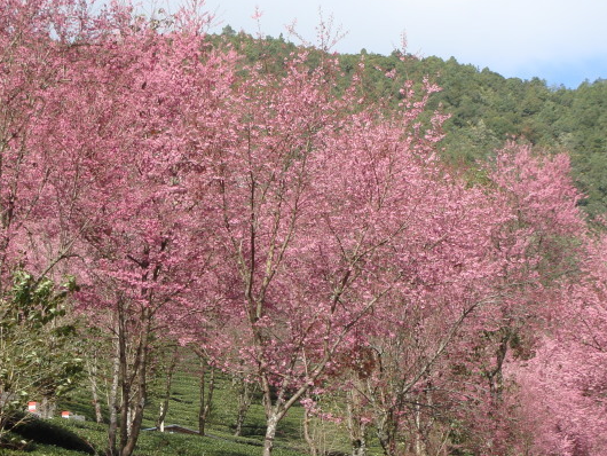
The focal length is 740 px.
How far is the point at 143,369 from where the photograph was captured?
16.5 m

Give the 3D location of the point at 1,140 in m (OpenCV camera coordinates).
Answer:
(-5.82, -1.69, 14.13)

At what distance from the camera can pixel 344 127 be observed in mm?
14442

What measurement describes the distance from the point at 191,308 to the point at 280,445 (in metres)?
25.3

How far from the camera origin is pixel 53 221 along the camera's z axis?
16.8m

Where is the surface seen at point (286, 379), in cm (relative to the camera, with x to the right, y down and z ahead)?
(-27, 245, 1190)

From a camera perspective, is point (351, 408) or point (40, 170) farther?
point (351, 408)

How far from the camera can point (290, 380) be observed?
39.9 ft

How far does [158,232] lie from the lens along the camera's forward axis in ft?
51.4

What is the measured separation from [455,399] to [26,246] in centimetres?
1397

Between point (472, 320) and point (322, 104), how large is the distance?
14195mm

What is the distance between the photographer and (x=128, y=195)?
1568cm

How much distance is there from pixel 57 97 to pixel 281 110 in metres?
5.18

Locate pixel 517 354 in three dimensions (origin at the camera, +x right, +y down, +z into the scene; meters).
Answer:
(11.57, 6.88, 40.47)

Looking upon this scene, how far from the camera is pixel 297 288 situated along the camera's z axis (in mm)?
16602

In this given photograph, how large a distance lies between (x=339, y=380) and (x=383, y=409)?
3.06 meters

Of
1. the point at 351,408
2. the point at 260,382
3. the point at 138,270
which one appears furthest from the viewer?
the point at 351,408

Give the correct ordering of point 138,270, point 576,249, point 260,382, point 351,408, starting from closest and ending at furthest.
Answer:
point 260,382 → point 138,270 → point 351,408 → point 576,249

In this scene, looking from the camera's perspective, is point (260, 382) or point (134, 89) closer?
point (260, 382)

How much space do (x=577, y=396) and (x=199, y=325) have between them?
16.8 m

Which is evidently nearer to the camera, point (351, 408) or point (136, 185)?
point (136, 185)

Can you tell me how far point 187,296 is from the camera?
655 inches

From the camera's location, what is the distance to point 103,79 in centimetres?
1632
